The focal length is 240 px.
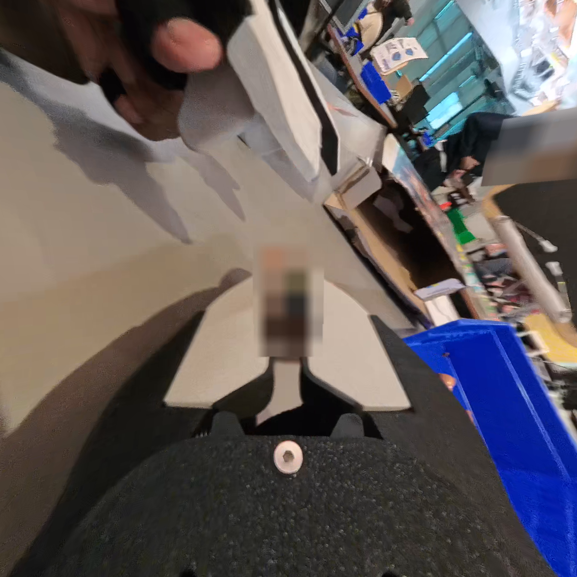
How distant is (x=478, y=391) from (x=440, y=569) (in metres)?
0.47

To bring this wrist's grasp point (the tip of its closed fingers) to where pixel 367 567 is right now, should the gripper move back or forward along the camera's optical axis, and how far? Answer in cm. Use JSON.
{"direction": "back", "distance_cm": 10.7}

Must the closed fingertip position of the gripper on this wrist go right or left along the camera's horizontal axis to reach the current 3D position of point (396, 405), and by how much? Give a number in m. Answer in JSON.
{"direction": "right", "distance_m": 0.029}

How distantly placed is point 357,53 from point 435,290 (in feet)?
10.31

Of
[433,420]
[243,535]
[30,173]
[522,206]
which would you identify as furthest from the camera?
[522,206]

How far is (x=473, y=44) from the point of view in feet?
15.59

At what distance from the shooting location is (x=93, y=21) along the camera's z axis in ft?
0.38

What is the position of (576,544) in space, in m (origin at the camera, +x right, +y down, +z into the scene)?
(0.262, 0.233, 0.220)

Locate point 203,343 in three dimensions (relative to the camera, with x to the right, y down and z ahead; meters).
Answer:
(-0.028, 0.018, 0.080)

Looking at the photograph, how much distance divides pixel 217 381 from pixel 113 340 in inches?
3.57

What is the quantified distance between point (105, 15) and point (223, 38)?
0.08 meters

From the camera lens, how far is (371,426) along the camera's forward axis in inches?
2.40

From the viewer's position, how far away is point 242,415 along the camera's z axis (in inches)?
2.80

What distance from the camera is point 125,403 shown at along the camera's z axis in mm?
63

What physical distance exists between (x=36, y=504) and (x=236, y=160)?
27.5 cm

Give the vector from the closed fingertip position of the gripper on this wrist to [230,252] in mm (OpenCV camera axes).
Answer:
(-47, -21, 57)

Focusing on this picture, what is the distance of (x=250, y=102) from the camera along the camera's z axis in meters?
0.10

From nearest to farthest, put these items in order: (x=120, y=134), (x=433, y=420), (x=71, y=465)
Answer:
(x=433, y=420), (x=71, y=465), (x=120, y=134)

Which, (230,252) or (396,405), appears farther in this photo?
(230,252)

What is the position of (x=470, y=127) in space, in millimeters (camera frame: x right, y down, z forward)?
(1257, -1114, 1673)

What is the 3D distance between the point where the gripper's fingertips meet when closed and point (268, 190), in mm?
166

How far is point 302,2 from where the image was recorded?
1.63 metres

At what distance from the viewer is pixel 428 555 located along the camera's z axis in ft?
0.13

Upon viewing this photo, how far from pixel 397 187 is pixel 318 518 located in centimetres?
62.0

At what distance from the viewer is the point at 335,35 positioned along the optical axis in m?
2.06

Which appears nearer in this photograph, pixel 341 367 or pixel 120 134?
pixel 341 367

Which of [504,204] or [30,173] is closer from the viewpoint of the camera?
[30,173]
